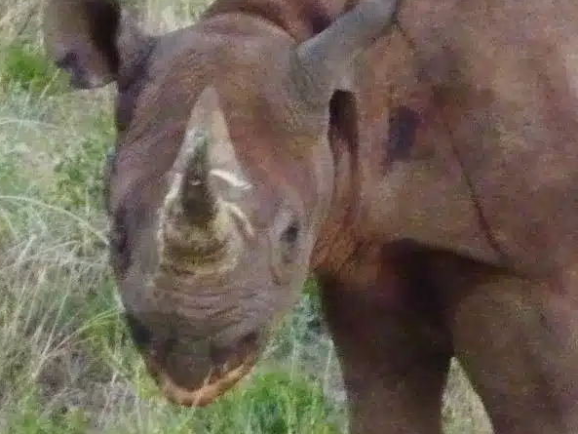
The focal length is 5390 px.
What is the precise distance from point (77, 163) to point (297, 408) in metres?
2.80

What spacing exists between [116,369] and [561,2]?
396 cm

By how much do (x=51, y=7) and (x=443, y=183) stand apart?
88cm

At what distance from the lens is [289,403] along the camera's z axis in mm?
14120

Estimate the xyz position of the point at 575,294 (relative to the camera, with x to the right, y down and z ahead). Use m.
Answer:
(0.60, 0.16, 11.25)

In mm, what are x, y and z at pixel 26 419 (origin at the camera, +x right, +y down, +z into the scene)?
(-654, 506, 13526)

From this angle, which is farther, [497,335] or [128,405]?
[128,405]

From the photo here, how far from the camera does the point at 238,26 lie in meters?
10.9

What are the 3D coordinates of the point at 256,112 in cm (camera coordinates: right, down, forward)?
(-6, -20, 1049)

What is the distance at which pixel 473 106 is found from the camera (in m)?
11.1

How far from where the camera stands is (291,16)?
1119 cm

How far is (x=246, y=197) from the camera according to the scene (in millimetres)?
10157

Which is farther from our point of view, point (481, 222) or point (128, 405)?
point (128, 405)

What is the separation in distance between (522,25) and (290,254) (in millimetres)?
1094

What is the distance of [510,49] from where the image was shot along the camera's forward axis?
11182 mm

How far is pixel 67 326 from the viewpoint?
15.9 meters

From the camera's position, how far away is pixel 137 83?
427 inches

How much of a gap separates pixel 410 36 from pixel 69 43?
700mm

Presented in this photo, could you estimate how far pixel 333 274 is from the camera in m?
11.4

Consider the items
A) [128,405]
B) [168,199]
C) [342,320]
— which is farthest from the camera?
[128,405]

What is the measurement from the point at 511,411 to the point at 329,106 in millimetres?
982

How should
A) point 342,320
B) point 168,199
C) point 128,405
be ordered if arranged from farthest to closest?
point 128,405, point 342,320, point 168,199
